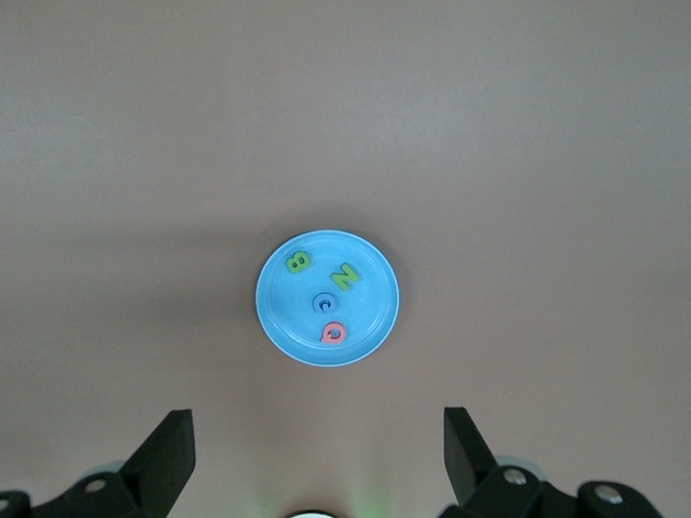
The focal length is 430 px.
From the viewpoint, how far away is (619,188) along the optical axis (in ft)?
1.899

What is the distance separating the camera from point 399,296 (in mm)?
610

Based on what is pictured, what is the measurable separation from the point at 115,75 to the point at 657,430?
3.098 feet

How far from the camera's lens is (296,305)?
605 mm

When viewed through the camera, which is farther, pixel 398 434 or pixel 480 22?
pixel 398 434

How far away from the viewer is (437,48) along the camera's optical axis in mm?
540

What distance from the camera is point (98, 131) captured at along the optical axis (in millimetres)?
558

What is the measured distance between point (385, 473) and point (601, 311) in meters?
0.414

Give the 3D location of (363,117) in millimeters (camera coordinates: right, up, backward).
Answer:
(24, 185, -558)

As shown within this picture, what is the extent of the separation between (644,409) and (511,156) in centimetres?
45.2

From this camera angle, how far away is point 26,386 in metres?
0.635

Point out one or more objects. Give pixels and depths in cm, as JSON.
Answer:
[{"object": "blue plate", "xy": [374, 310], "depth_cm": 60.5}]

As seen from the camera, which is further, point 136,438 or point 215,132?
point 136,438

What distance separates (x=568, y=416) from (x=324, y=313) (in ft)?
1.365

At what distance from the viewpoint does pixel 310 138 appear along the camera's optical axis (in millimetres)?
563

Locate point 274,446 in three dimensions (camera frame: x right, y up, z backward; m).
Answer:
(-0.111, -0.293, -0.660)

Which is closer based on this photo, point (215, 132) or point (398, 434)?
point (215, 132)

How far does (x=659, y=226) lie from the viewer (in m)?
0.591
